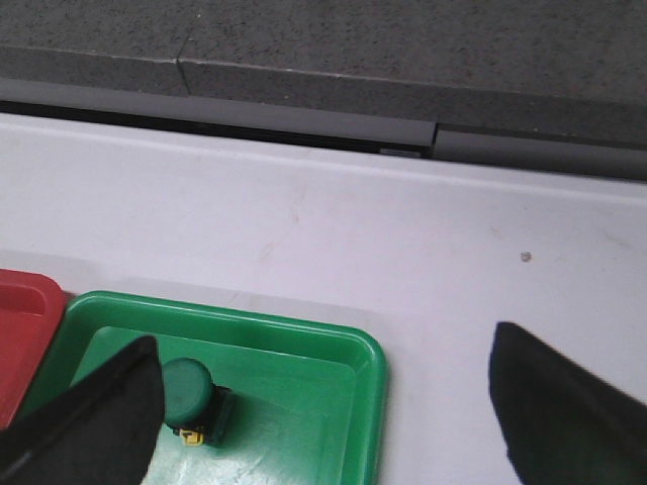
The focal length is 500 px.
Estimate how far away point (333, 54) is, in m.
0.418
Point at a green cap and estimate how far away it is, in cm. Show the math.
Pixel: (187, 378)
Edges: (186, 357), (189, 420)
Apparent size = √((189 − 186)² + (420 − 357)²) = 63 px
True size ≈ 3.6 cm
Distance from the camera = focal length × true size ÷ apparent size = 500 × 3.6 ÷ 63 = 28.6 cm
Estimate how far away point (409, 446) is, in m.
0.345
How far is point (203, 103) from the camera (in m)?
0.480
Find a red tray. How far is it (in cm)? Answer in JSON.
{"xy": [32, 300], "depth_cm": 39.6}
